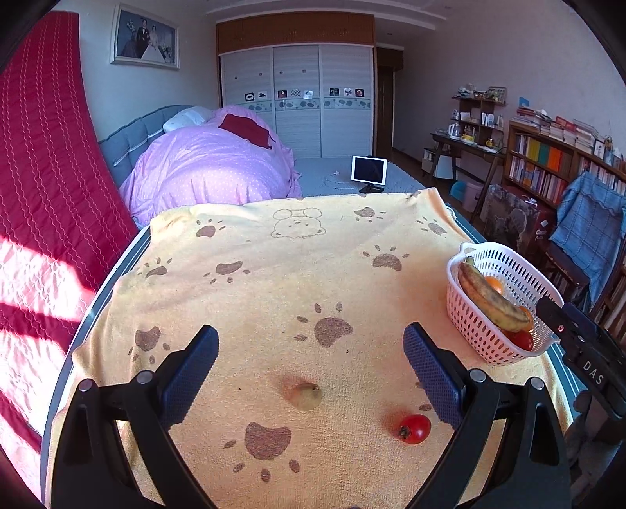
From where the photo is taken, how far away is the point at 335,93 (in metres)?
3.007

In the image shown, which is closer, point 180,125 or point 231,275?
point 231,275

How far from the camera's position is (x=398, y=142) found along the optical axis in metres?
4.557

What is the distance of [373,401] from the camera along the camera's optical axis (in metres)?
0.198

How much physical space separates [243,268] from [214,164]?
818 mm

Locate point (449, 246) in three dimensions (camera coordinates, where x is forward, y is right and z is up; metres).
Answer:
(0.388, 0.254, 0.023)

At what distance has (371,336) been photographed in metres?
0.260

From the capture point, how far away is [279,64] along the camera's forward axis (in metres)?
2.709

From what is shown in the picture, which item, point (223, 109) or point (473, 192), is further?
point (473, 192)

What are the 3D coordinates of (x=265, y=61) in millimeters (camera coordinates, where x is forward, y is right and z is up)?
(2665, -673, 2948)

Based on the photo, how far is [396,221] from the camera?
0.452 meters

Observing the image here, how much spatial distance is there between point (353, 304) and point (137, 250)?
1.487 feet

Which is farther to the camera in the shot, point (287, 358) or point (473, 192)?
point (473, 192)

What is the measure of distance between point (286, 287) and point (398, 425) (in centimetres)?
21.6

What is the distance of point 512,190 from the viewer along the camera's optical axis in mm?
1416

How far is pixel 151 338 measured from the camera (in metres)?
0.248

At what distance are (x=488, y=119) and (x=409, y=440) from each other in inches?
116.92

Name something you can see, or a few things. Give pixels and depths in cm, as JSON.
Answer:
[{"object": "tiny red light", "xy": [415, 428], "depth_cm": 15.1}, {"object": "small pale fruit", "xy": [306, 396], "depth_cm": 18.6}]
